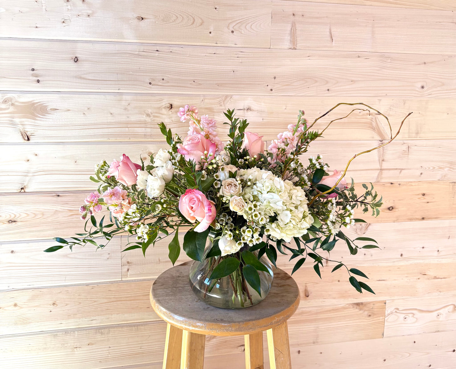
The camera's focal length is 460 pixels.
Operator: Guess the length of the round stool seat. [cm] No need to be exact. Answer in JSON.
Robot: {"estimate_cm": 31}
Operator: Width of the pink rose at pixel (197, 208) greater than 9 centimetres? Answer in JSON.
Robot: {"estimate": false}
